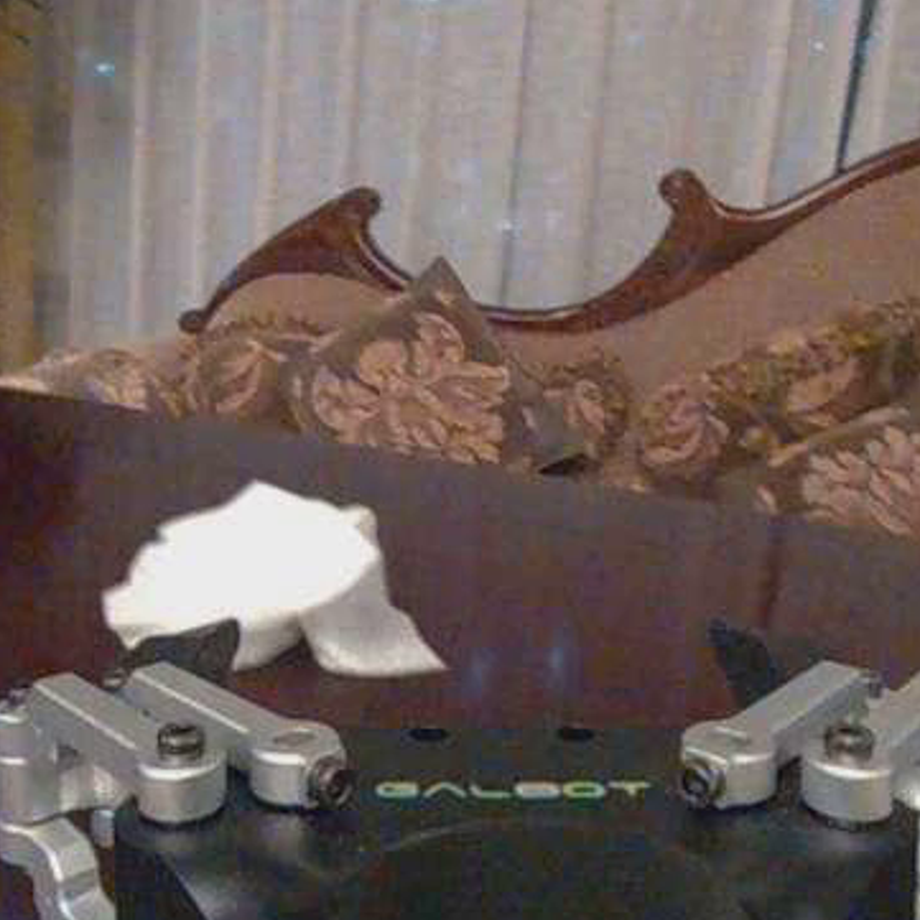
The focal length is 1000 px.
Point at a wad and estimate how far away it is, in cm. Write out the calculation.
Position in the image: (279, 584)
Edges: (271, 658), (281, 490)
Span in the image = sqrt((281 - 271)^2 + (658 - 490)^2) = 168 px
Actual span: about 5.1 cm
Depth = focal length * actual span / span in the image = 1000 * 5.1 / 168 = 30.4 cm
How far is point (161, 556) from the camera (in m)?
0.306
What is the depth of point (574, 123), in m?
2.295
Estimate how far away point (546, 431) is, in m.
1.466
